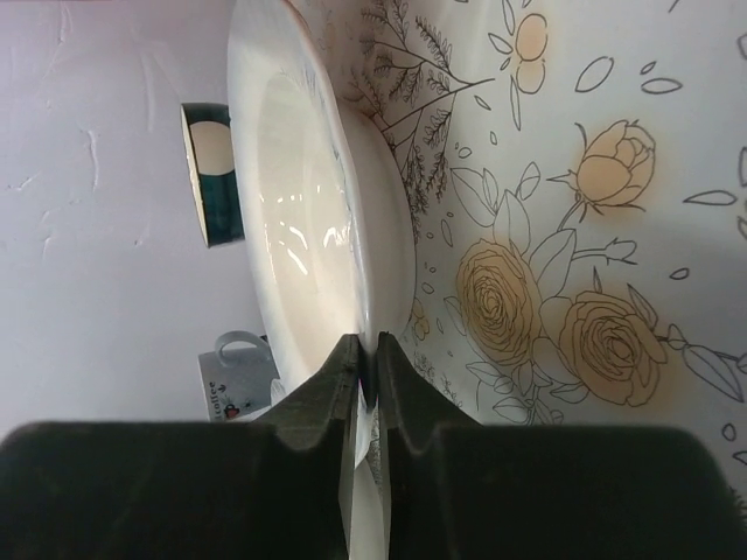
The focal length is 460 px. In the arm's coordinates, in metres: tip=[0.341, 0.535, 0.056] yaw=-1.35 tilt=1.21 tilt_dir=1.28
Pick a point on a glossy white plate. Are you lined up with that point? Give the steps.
Glossy white plate: pixel (305, 198)
Going straight down, the gripper lands at: (457, 325)
Error right in the image: about -0.126 m
Error up in the image: about 0.021 m
Image right, in the arm's axes = (cos(yaw), sin(yaw)) = (cos(-1.35), sin(-1.35)) = (0.219, -0.976)
Image up, in the arm's axes = (-sin(yaw), cos(yaw)) = (0.976, 0.219)
Move = error right * image right + error up * image up = -0.126 * (0.219, -0.976) + 0.021 * (0.976, 0.219) = (-0.007, 0.128) m
Goal = tip + move = (0.341, 0.535) + (-0.007, 0.128) = (0.334, 0.663) m
Length of the move = sqrt((-0.007)^2 + 0.128^2) = 0.128 m
Lined up (within 0.02 m)? 0.128 >= 0.02, so no
